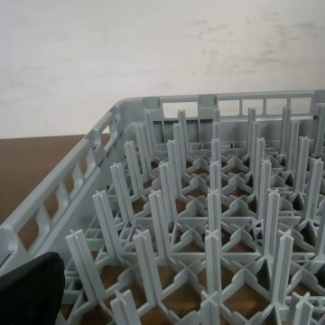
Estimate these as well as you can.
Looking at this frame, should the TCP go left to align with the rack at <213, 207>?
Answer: No.
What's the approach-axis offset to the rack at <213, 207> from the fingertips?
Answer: Something like 0.156 m.
